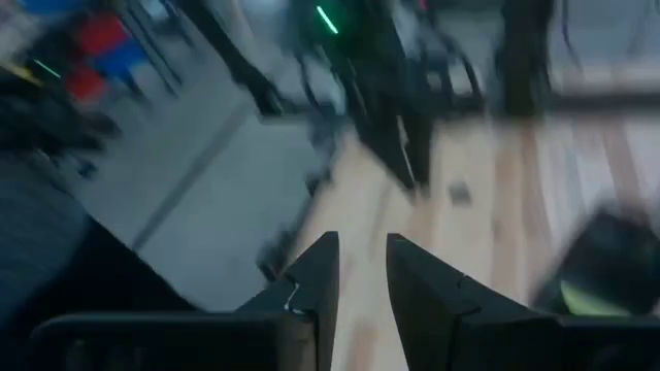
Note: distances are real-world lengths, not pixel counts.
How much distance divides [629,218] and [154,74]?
374.7cm

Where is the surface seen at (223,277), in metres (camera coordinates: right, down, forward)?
(-0.526, 0.439, 1.623)

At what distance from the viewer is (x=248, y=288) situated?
5.064ft

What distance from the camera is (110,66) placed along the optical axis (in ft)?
9.236

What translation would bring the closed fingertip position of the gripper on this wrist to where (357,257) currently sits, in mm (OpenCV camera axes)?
(33, 98, 453)

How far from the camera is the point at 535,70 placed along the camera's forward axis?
0.608 m

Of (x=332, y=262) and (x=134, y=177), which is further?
(x=134, y=177)

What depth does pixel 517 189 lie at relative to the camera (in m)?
0.571

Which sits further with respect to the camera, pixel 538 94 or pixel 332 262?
pixel 538 94

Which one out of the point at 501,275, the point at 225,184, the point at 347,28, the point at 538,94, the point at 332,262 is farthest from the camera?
the point at 225,184

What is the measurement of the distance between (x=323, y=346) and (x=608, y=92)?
0.835m

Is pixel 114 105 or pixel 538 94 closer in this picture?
pixel 538 94

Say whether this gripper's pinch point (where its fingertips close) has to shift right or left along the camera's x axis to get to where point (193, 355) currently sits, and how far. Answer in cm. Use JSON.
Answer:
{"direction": "left", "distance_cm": 2.6}

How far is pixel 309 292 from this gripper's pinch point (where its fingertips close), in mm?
45

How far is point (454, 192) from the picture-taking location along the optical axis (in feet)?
1.976

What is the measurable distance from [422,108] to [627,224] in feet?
1.289

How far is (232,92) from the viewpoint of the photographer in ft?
9.835

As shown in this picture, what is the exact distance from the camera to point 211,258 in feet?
5.659

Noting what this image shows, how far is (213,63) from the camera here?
3592mm

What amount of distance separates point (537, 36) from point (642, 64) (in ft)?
1.050

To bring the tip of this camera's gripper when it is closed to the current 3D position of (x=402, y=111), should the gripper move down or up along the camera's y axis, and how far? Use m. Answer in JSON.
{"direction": "up", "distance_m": 0.093}

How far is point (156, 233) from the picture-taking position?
77.59 inches

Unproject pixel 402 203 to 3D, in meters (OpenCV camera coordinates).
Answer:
(0.131, 0.029, 0.615)

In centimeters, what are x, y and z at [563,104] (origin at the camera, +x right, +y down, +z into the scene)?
(46.4, -16.6, 66.0)

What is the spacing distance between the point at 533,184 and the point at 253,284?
129.3cm

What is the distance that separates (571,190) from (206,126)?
8.557 feet

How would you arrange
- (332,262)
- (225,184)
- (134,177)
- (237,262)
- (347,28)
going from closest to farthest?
(332,262), (347,28), (237,262), (225,184), (134,177)
